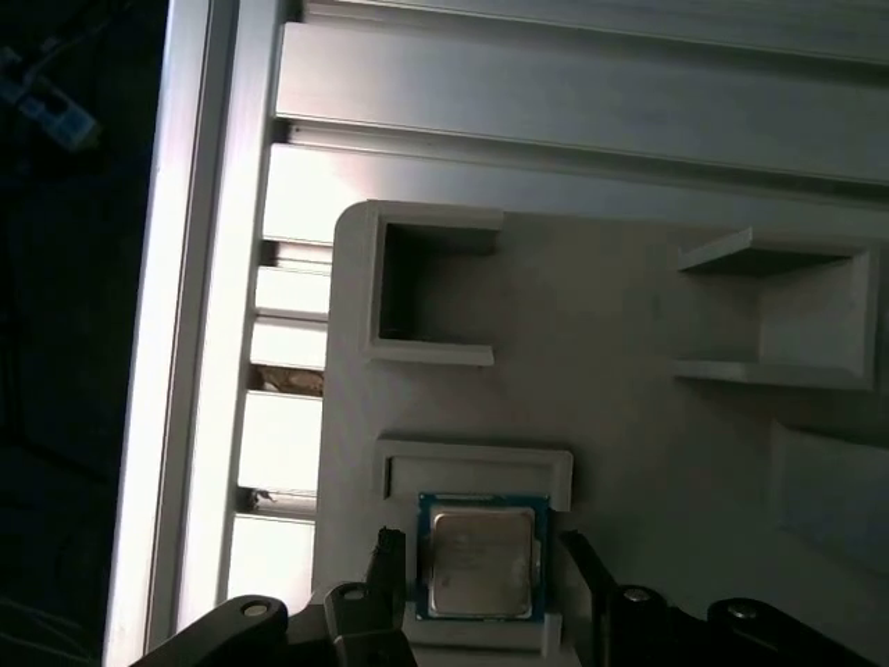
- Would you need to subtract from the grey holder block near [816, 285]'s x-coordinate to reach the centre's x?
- Yes.
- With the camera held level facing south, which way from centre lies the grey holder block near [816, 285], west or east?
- West.
